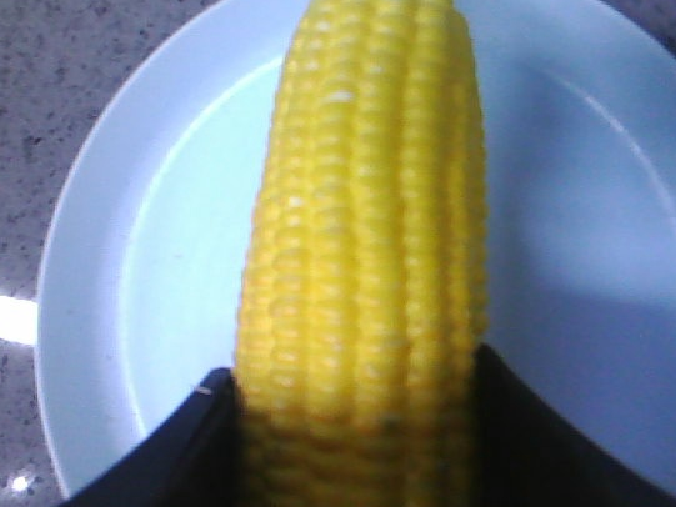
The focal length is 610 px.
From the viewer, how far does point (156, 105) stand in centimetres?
17.6

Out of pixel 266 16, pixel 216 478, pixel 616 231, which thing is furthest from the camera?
pixel 266 16

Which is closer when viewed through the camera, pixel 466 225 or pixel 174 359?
pixel 466 225

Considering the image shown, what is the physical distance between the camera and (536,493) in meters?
0.083

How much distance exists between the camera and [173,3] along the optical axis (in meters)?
0.193

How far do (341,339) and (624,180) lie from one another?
8.4cm

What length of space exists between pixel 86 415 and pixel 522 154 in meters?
0.138

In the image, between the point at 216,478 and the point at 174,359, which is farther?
the point at 174,359

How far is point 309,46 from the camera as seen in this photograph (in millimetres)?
119

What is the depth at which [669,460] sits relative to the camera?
0.459 ft

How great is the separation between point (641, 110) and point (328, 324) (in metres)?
0.091

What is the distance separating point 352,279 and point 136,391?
104 millimetres

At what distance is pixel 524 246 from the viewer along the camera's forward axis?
15.3 centimetres

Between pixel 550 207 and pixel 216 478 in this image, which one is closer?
pixel 216 478

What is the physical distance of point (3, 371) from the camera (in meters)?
0.206

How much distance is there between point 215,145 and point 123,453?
0.091 m

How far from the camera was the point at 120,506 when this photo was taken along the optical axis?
72 millimetres

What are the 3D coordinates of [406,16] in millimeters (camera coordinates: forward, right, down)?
(115, 13, -44)

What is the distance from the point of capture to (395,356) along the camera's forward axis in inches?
4.03

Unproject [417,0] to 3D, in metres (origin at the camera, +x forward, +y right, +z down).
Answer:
(0.116, 0.015, -0.048)

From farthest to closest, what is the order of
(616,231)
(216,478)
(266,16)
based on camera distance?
(266,16)
(616,231)
(216,478)

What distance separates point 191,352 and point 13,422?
0.072m

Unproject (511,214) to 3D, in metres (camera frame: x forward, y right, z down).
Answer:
(0.154, 0.044, -0.010)
